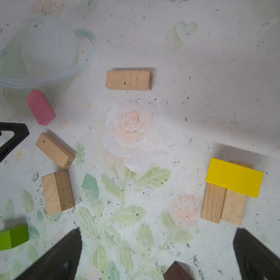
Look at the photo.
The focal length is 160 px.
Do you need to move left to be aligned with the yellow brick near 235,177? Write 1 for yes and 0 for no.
0
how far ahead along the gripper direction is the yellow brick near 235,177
3.6 in
